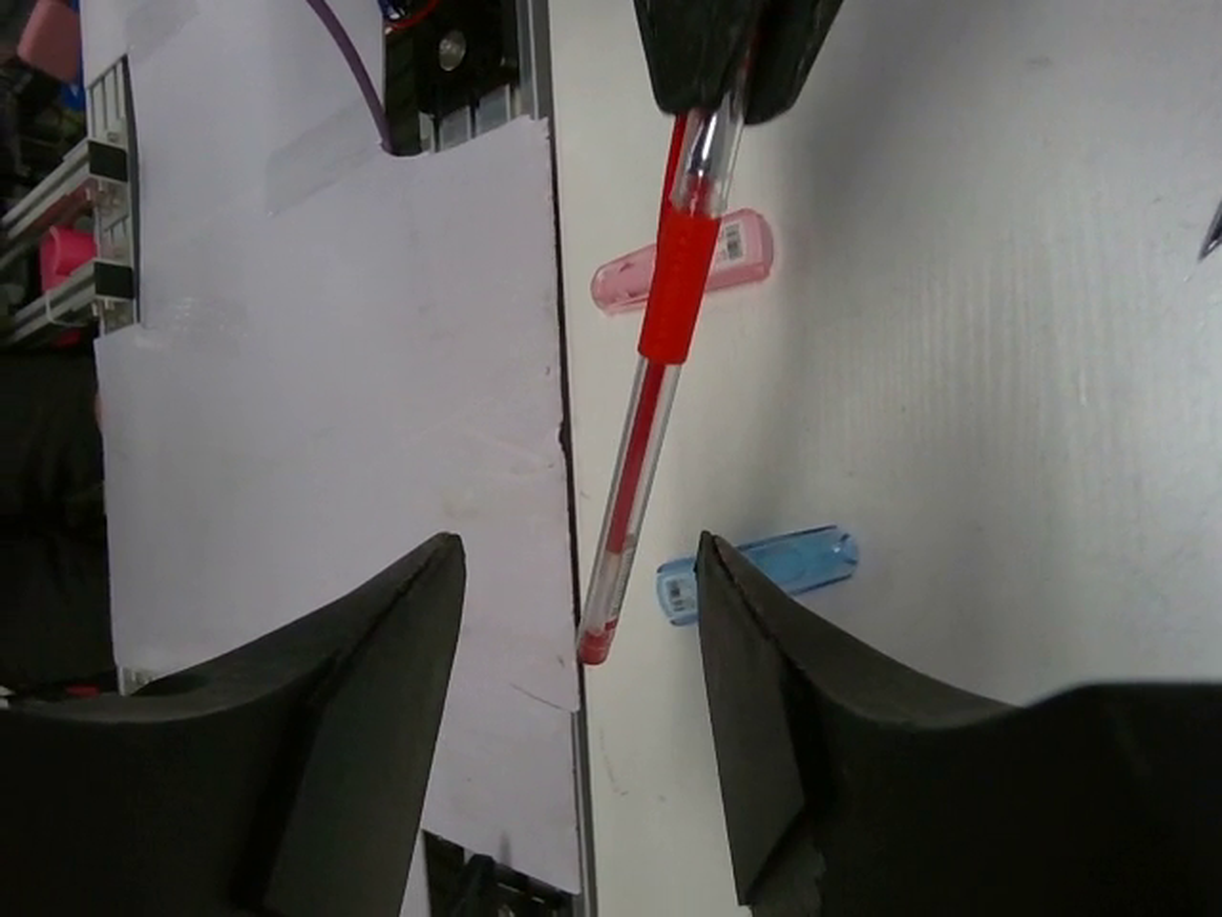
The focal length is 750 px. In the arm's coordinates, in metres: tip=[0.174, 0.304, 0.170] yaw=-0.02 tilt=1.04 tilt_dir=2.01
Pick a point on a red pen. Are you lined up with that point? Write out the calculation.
Red pen: at (701, 142)
Spot straight below the gripper: (642, 544)
Gap right in the image ≈ 0.030 m
Gap up in the image ≈ 0.073 m
Image right, in the arm's axes = (cos(yaw), sin(yaw)) = (cos(-0.02), sin(-0.02)) = (1.000, -0.020)
Image up, in the arm's axes = (-sin(yaw), cos(yaw)) = (0.020, 1.000)
Move = gap right · image right + gap up · image up = 0.030 · (1.000, -0.020) + 0.073 · (0.020, 1.000) = (0.031, 0.072) m
New position = tip + move = (0.174, 0.304) + (0.031, 0.072) = (0.205, 0.376) m
Length of the move = √(0.031² + 0.072²) = 0.078 m
Lined up (within 0.02 m)? 0.078 ≥ 0.02, so no
